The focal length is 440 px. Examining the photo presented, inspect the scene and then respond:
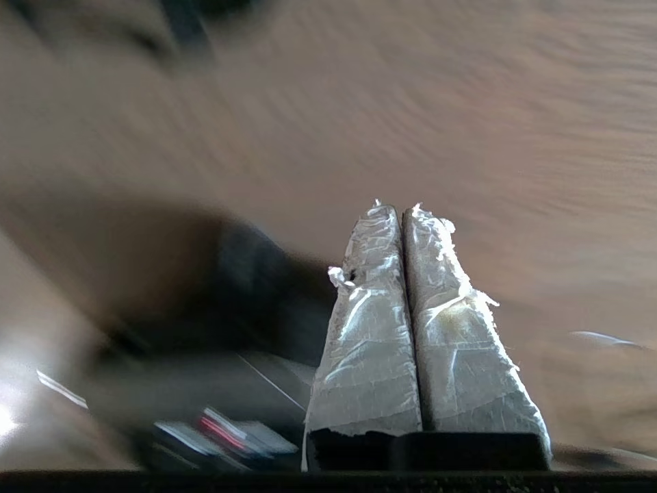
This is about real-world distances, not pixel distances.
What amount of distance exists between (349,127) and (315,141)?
4.5 centimetres

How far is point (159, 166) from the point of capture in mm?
581

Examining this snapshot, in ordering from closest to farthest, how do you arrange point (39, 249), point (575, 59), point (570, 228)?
point (575, 59) < point (570, 228) < point (39, 249)

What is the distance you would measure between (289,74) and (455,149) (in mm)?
202

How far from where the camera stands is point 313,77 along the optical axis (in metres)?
0.473

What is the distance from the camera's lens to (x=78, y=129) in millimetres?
563

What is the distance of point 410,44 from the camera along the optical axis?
1.426 feet

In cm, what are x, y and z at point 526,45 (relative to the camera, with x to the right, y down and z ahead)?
(19.3, -19.5, 41.5)

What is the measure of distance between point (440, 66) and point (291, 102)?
0.165 meters

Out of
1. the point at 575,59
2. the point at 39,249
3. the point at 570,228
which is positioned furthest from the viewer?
the point at 39,249

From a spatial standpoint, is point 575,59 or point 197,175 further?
point 197,175

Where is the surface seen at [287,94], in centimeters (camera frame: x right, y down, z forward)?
(-4.5, -16.6, 49.0)

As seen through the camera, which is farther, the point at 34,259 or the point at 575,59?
the point at 34,259

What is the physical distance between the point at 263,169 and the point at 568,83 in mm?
355

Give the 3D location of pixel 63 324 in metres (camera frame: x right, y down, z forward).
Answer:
(-0.487, 0.144, 0.849)

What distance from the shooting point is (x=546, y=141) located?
47.3 cm

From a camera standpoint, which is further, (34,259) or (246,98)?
(34,259)

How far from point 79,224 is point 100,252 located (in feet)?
0.176

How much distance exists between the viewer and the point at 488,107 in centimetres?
46.1

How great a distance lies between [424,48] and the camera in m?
0.435

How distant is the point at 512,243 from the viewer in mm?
576

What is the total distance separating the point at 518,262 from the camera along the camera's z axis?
23.52 inches

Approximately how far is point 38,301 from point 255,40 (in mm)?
631
